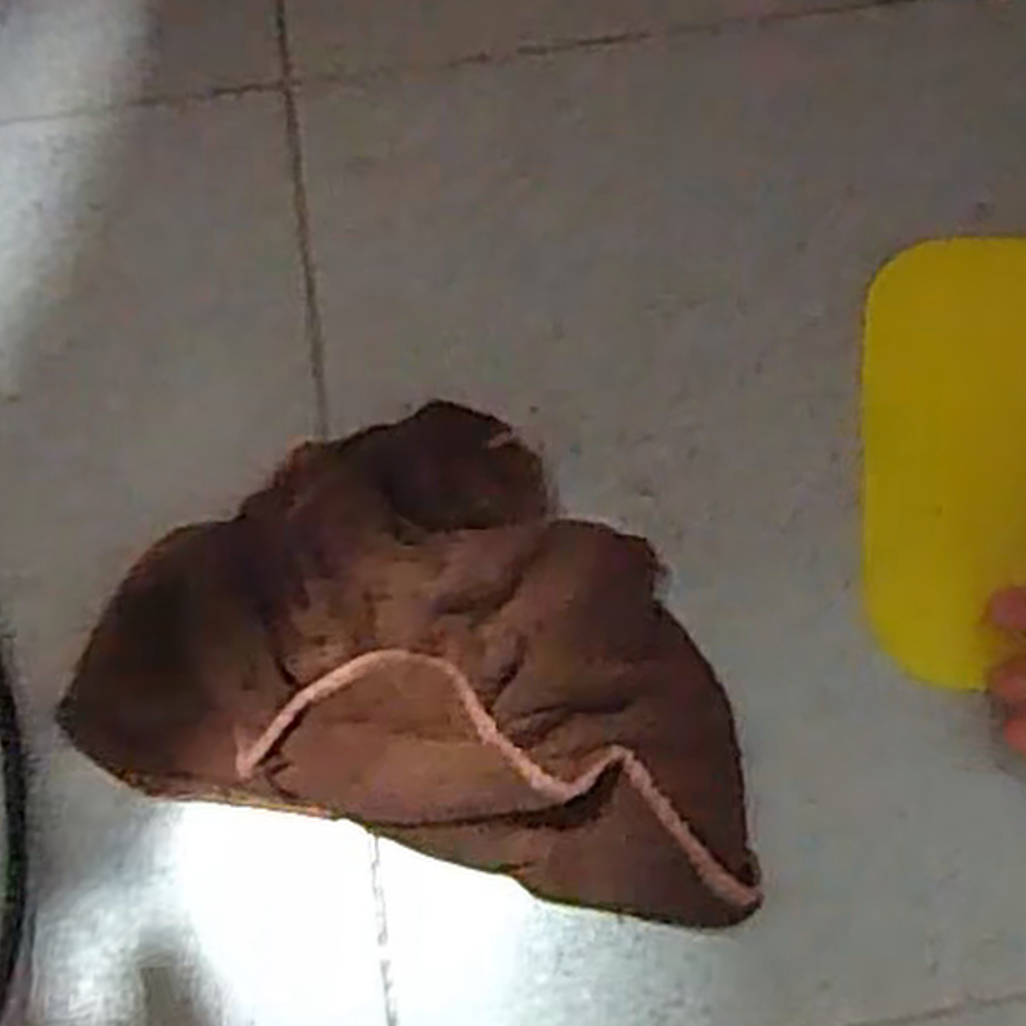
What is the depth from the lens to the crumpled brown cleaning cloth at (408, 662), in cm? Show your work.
Edges: (60, 698), (761, 886)
Physical size parallel to the image plane ≈ 18.8 cm
Apparent size = √((761 − 60)² + (886 − 698)²) = 726 px
Focal length ≈ 1370 px
Depth = focal length × physical size / apparent size = 1370 × 18.8 / 726 = 35.5 cm
